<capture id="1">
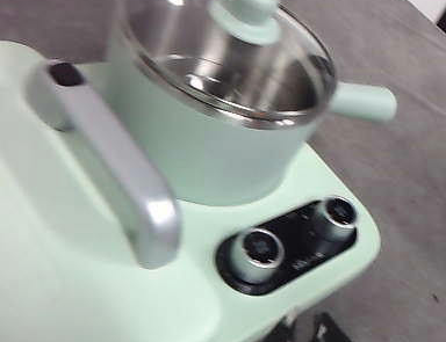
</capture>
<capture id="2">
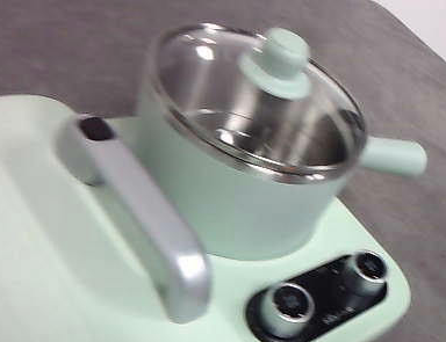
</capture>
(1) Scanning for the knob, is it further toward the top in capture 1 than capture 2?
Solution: Yes.
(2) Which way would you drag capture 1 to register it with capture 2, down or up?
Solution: Down.
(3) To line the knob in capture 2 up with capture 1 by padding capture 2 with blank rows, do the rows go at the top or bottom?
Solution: Bottom.
